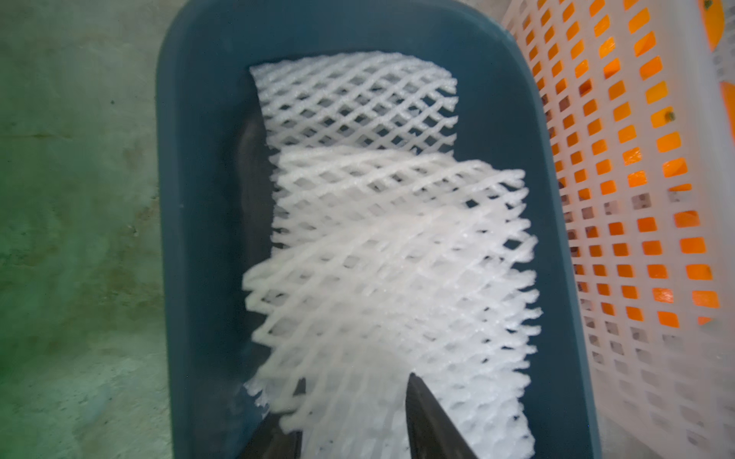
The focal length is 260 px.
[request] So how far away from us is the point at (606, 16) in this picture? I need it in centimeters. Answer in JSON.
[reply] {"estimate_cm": 12.5}
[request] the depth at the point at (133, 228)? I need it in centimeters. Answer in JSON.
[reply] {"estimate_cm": 13.1}
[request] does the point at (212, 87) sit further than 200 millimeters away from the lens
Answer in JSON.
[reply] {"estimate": false}
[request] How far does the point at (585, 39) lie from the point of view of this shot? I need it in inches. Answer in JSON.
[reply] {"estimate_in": 5.4}
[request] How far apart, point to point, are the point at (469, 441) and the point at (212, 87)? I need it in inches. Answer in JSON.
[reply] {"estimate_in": 6.9}
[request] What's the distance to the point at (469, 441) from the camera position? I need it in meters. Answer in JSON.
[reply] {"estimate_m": 0.109}
